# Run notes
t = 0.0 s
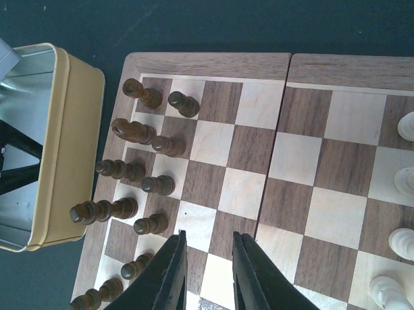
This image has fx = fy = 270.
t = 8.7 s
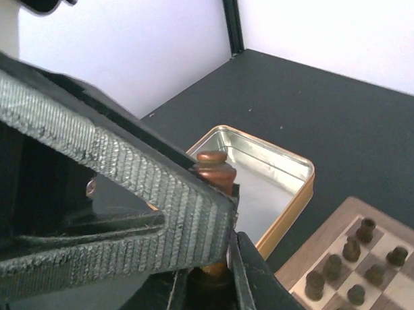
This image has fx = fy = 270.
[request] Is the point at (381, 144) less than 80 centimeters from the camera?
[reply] Yes
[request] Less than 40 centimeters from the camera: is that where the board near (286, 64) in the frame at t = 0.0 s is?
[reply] Yes
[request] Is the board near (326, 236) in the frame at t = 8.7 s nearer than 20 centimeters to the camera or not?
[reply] No
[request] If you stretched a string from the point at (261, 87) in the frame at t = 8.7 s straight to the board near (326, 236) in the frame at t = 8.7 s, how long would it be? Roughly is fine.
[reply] About 38 centimeters apart.
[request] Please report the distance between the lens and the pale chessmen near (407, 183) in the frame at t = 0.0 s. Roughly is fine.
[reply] Close to 14 centimeters.
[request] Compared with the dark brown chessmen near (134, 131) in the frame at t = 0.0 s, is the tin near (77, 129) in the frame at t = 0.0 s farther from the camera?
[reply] Yes
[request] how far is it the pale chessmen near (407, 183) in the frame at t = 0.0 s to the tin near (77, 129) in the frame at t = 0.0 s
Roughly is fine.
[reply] approx 25 centimeters
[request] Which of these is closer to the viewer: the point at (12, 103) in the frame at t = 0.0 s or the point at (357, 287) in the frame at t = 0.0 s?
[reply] The point at (357, 287) in the frame at t = 0.0 s is in front.
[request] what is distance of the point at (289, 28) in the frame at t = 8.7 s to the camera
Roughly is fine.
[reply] That's 62 centimeters.
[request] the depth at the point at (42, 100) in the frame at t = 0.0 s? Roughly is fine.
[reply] Roughly 31 centimeters from the viewpoint.
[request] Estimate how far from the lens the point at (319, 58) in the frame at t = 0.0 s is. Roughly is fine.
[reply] 17 centimeters or so.
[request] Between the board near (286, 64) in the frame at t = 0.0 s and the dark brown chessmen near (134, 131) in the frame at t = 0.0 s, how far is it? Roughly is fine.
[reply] ~11 centimeters
